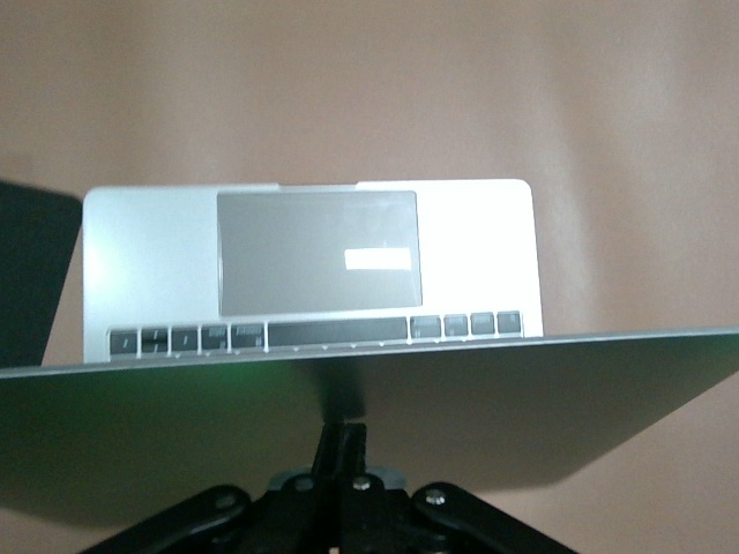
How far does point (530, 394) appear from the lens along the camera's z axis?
161 mm

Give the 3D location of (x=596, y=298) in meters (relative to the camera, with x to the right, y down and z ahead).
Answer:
(0.161, 0.012, 0.322)

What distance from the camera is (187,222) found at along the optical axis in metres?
0.294

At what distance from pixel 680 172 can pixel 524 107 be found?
0.131 m

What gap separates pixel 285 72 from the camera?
1.042 feet

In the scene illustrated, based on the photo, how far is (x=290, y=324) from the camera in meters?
0.293

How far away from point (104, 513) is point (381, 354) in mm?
232

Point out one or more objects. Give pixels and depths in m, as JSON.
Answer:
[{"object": "lid", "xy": [348, 392], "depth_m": 0.144}, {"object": "trackpad", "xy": [318, 254], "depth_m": 0.300}]

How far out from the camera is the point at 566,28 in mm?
343

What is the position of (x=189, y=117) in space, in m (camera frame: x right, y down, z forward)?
(-0.127, -0.114, 0.308)

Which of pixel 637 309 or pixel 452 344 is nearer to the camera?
pixel 452 344

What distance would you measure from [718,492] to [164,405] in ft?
1.225

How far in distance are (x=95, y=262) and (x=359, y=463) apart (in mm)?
240

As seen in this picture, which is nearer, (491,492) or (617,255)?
(491,492)

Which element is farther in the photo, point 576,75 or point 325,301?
point 576,75

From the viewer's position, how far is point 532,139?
331 mm

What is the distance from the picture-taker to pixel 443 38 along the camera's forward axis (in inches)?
13.08

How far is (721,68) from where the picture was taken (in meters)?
0.352
